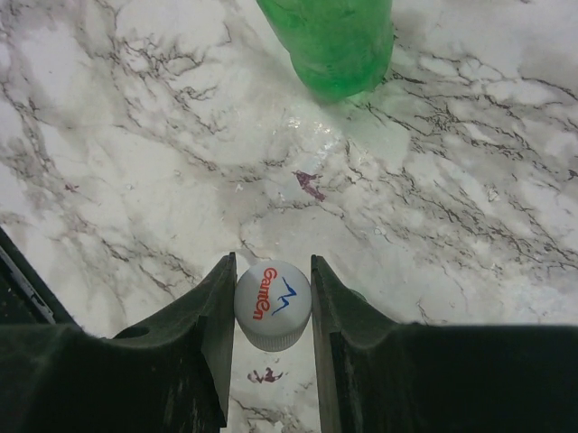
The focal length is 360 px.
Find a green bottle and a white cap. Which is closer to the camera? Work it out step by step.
Green bottle: pixel (338, 41), depth ≈ 15.6 cm
White cap: pixel (274, 290), depth ≈ 13.1 cm
Depths: 13.1 < 15.6
Closer: white cap
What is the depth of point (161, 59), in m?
0.276
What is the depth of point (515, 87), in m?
0.209
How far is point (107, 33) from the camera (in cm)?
29.2
